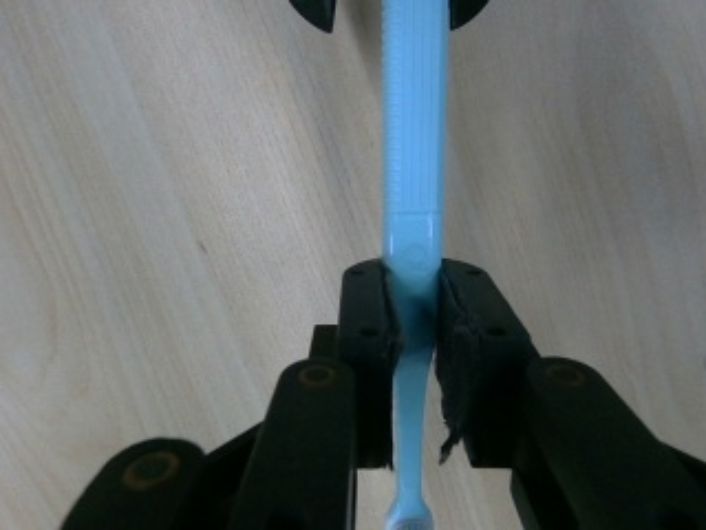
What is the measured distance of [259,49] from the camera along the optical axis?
0.461 feet

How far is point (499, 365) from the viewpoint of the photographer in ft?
0.234

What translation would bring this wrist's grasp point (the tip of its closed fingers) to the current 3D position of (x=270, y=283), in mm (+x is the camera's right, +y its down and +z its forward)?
(-40, -2, 39)

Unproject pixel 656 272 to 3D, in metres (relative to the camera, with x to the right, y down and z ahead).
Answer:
(0.091, 0.002, 0.139)

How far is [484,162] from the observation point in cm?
13.9

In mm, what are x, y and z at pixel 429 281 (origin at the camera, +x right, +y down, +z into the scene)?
(15, 3, 95)

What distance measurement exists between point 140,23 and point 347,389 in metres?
0.132

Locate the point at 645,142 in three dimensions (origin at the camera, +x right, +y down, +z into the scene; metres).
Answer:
(0.084, -0.035, 0.133)

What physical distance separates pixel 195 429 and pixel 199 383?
0.017 metres

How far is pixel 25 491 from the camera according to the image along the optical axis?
6.80 inches

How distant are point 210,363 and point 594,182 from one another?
0.131 m

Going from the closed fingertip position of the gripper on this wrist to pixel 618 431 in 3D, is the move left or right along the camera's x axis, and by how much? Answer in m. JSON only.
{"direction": "right", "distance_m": 0.018}

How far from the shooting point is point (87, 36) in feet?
0.474

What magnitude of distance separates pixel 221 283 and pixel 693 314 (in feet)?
0.477

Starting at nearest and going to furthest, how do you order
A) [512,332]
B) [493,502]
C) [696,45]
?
[512,332]
[696,45]
[493,502]

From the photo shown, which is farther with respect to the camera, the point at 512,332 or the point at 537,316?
the point at 537,316

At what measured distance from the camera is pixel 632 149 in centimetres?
13.4

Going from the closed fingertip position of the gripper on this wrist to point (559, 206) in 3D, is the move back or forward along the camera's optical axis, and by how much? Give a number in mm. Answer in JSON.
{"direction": "forward", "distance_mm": 26}

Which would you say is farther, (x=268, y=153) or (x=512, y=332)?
(x=268, y=153)

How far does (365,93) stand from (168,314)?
0.093 meters

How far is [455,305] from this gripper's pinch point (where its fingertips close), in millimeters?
28

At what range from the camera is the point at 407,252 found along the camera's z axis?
94 millimetres

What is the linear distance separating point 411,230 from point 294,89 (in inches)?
2.84

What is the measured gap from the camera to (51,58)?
14.7cm

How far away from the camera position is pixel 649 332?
0.466 feet

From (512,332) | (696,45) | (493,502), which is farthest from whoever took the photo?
(493,502)
